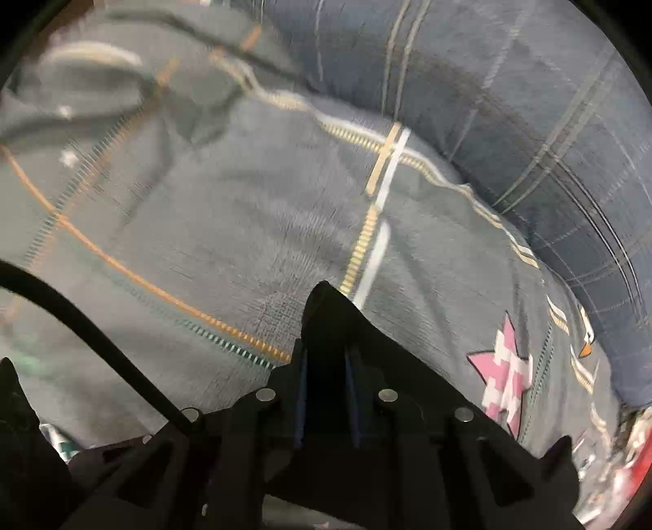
What's the distance to the pink star at <505, 367> from the camera position? Answer in a sentence. From the lens, the pink star at <505, 367> is about 14.5 centimeters away.
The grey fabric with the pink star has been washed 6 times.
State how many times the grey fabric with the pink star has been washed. 6 times
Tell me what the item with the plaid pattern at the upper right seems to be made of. It seems to be made of woven cloth.
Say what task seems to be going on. Handling or gathering fabric
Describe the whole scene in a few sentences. A black gripper with a cable reaches in from the bottom of the view over crumpled grey fabric with striped lines and a pink star on it. More bluish-grey fabric with a faint plaid pattern lies at the upper right. A bit of something red and white shows at the lower right edge.
